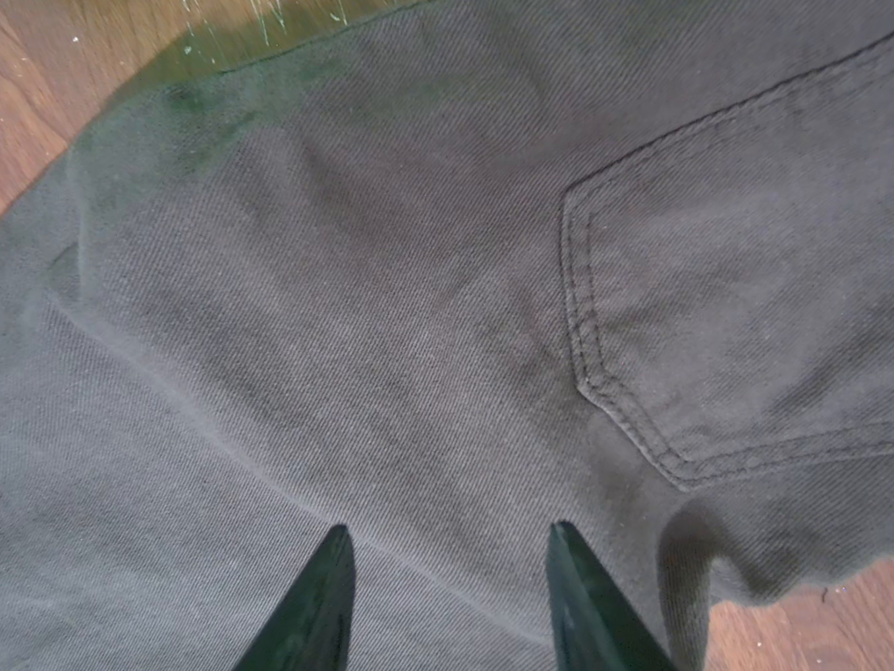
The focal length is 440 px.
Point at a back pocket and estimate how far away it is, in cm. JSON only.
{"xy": [795, 320], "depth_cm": 14.7}
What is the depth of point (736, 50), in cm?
13.6
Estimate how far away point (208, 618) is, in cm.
19.3
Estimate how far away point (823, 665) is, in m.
0.180
